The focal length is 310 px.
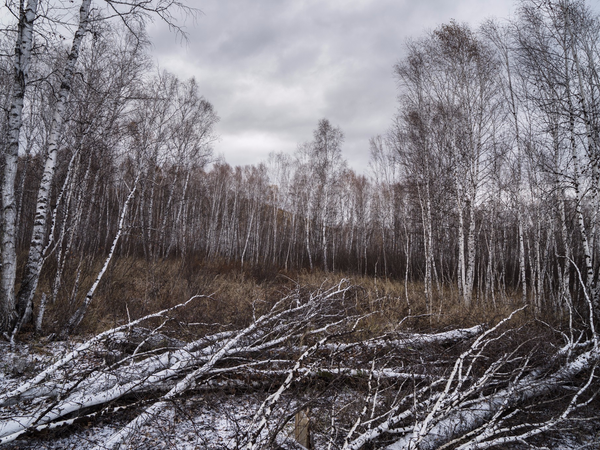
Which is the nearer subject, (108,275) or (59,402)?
(59,402)

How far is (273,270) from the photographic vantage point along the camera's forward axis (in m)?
13.2

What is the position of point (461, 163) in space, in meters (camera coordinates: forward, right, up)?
(9.07, 4.72, 1.80)

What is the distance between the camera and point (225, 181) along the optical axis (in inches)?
950

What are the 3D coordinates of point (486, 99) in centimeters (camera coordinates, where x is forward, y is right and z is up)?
(908, 544, 368)

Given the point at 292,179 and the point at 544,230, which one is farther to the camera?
the point at 292,179

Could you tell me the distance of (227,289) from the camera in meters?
8.76

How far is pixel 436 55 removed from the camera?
385 inches

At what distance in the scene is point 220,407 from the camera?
3.04 metres

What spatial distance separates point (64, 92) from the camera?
465 centimetres

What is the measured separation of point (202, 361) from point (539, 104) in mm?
8063

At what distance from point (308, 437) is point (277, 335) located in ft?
5.70

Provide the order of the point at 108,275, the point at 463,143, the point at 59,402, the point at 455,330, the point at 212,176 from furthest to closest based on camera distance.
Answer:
1. the point at 212,176
2. the point at 463,143
3. the point at 108,275
4. the point at 455,330
5. the point at 59,402

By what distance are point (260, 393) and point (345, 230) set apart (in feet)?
80.8

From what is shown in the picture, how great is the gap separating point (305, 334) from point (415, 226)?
14.1 metres

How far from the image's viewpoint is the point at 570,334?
496 centimetres

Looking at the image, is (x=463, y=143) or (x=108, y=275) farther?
(x=463, y=143)

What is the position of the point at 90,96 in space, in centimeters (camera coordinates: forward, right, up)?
(634, -434, 266)

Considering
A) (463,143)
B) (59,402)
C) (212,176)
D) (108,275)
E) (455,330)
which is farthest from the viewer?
(212,176)

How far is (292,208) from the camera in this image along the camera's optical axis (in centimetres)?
2506

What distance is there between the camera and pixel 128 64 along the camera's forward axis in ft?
24.8

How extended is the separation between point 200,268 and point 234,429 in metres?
8.54

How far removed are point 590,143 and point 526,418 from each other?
19.8 feet
